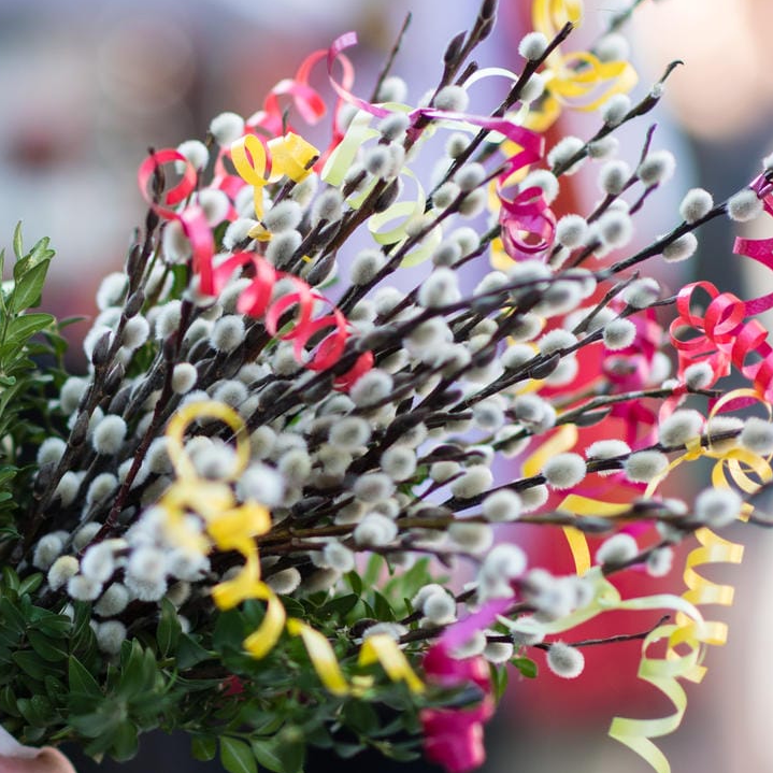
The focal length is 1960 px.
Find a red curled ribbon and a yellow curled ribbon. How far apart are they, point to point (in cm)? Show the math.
Red curled ribbon: pixel (263, 277), depth ≈ 52.8 cm
Yellow curled ribbon: pixel (685, 632), depth ≈ 56.5 cm
Gap across the image ≈ 15.9 cm
Depth gap = 56.5 − 52.8 = 3.7 cm
Distance = √(gap across the image² + depth gap²) = √(15.9² + 3.7²) = 16.3 cm
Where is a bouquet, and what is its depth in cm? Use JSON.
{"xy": [375, 424], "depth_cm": 57.2}
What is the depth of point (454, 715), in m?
0.54
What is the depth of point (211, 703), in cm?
59.4
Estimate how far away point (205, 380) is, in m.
0.58
